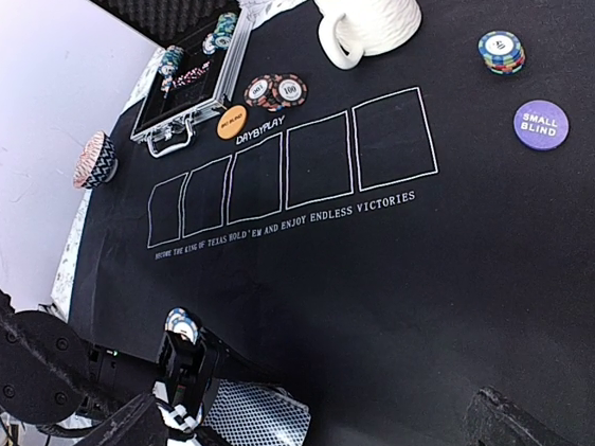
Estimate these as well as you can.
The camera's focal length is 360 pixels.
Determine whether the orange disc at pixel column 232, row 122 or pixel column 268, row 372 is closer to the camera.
pixel column 268, row 372
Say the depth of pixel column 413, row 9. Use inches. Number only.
12.7
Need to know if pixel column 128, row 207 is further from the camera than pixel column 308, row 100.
yes
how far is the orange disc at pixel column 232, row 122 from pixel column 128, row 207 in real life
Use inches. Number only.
9.0
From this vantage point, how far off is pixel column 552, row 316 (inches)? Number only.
7.7
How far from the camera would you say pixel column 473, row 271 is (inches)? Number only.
9.3
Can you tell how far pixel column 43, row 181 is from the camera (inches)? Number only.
25.8
